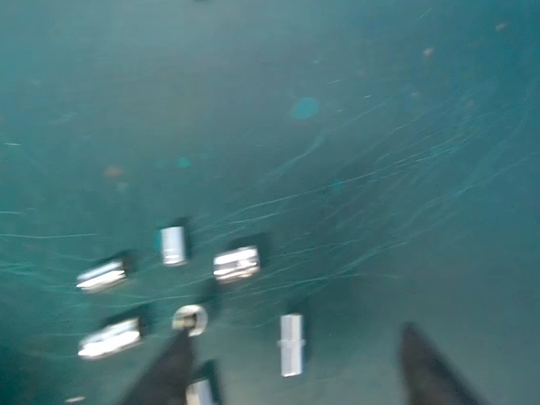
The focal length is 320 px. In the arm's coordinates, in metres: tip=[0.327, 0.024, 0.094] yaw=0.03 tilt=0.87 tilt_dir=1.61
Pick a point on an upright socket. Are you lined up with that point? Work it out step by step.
Upright socket: at (191, 318)
Going straight down, the gripper lands at: (299, 343)
Error right in the image ≈ -0.061 m
Error up in the image ≈ 0.012 m
Image right, in the arm's axes = (cos(yaw), sin(yaw)) = (cos(0.03), sin(0.03)) = (1.000, 0.030)
Image up, in the arm's axes = (-sin(yaw), cos(yaw)) = (-0.030, 1.000)
Move = error right × image right + error up × image up = -0.061 × (1.000, 0.030) + 0.012 × (-0.030, 1.000) = (-0.061, 0.010) m
Target = tip + move = (0.327, 0.024) + (-0.061, 0.010) = (0.266, 0.034) m
Distance to move = √((-0.061)² + 0.010²) = 0.062 m
Lined up (within 0.02 m)? 0.062 ≥ 0.02, so no
